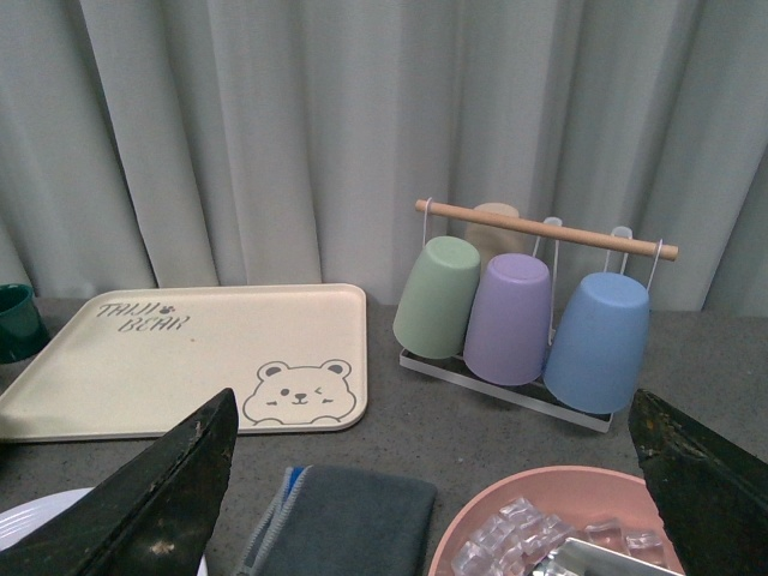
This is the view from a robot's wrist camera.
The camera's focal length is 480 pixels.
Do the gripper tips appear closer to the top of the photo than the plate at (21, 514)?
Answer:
Yes.
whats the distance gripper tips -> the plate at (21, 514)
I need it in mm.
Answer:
402 millimeters.
